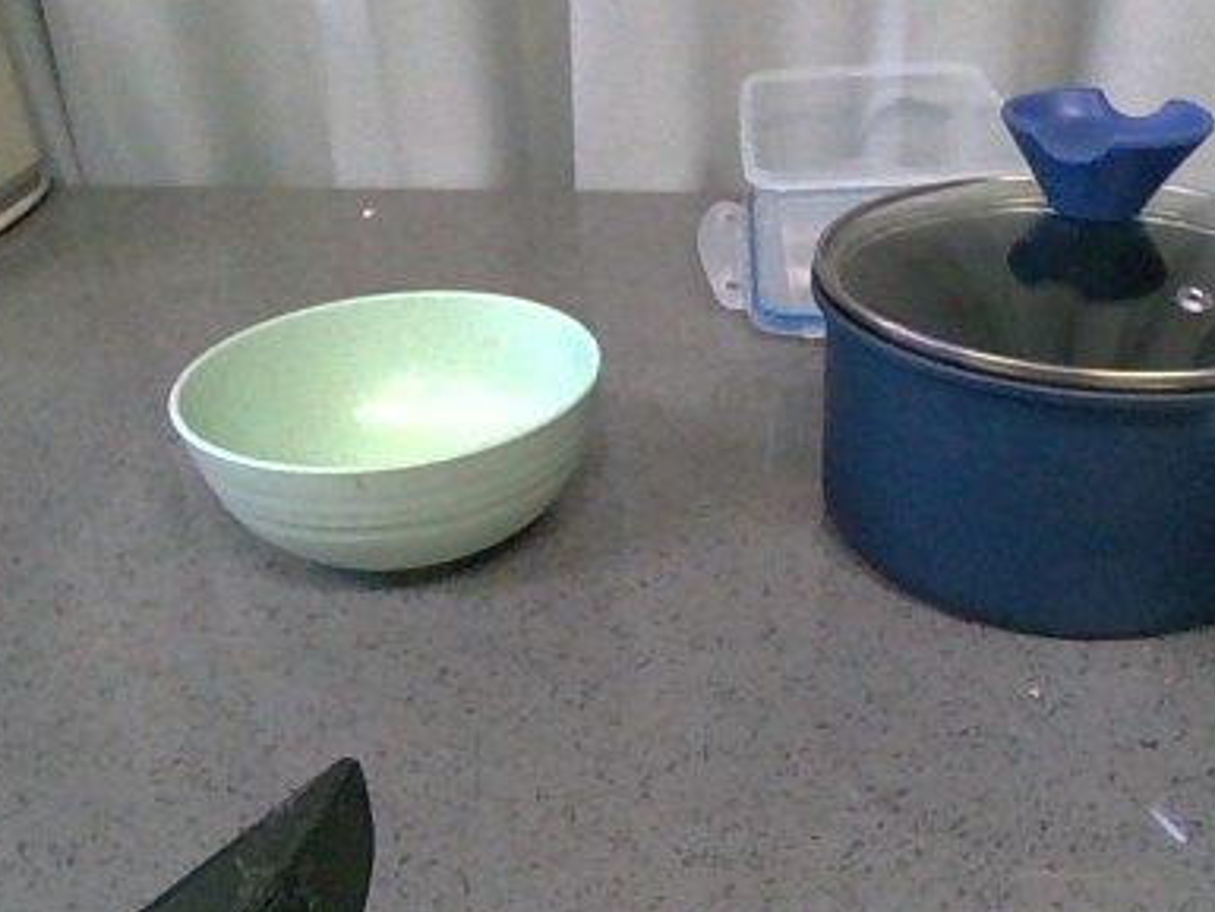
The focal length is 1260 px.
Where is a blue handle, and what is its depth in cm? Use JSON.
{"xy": [1099, 159], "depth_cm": 34.9}
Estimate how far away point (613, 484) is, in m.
0.45
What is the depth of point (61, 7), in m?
0.70
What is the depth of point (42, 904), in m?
0.28
